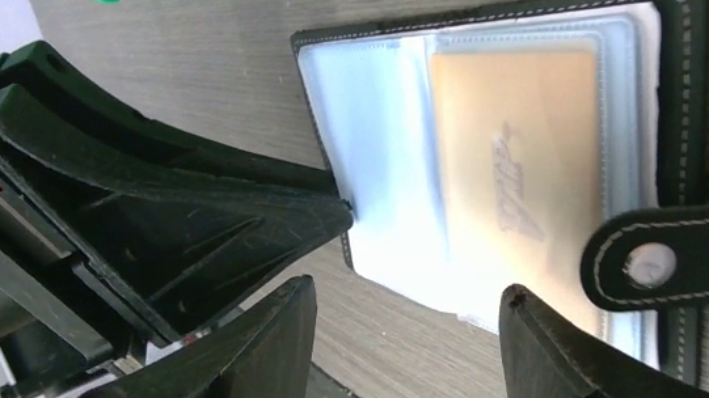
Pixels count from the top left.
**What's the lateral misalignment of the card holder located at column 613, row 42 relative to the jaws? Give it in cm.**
right 4.6 cm

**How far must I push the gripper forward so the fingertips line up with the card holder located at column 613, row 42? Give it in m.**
about 0.027 m

